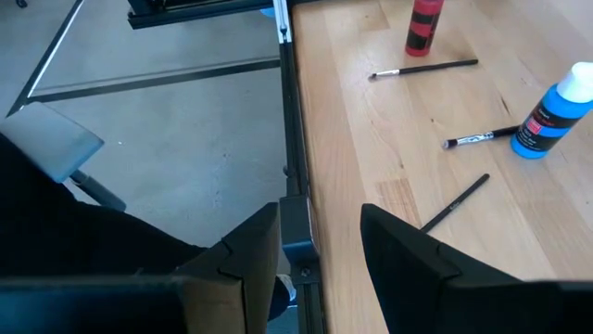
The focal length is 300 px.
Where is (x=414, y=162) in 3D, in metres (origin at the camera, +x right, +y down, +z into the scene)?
(0.129, -0.002, 0.324)

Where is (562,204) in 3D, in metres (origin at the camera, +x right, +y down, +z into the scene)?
(0.252, 0.037, 0.280)

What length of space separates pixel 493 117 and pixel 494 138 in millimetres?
32

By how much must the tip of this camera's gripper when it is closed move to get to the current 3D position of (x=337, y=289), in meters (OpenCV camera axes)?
(0.027, 0.091, 0.155)

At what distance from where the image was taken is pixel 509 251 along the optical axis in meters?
0.263

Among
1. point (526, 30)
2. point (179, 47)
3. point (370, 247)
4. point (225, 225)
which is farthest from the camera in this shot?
point (179, 47)

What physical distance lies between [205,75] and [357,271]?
5.646 feet

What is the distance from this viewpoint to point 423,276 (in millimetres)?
66

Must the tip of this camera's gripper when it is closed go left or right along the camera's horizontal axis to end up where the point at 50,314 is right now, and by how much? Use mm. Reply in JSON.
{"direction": "left", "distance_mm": 39}

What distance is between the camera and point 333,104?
384 millimetres

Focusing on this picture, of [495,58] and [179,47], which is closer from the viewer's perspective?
[495,58]

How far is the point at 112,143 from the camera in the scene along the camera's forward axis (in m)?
1.558

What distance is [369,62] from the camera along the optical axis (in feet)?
1.374

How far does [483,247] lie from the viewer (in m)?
0.268

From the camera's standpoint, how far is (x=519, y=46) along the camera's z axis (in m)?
0.402

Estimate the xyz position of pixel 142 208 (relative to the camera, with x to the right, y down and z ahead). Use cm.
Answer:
(-67.4, 19.0, 132.1)

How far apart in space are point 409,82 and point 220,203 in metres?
1.053

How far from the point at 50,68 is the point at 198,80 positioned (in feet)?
3.668

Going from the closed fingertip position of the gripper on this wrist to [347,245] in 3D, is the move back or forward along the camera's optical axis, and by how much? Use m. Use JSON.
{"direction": "forward", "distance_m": 0.175}

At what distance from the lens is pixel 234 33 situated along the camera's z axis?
1.955m

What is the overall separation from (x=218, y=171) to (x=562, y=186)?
1.255 metres

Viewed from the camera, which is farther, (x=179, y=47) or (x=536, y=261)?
(x=179, y=47)

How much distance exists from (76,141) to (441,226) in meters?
0.471

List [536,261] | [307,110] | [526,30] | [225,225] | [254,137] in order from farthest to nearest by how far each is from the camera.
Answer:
[254,137] → [225,225] → [526,30] → [307,110] → [536,261]

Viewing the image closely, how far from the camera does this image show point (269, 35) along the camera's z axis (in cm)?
189.9

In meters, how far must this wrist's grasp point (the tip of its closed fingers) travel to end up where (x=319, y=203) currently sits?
0.205

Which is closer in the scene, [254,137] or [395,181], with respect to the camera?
[395,181]
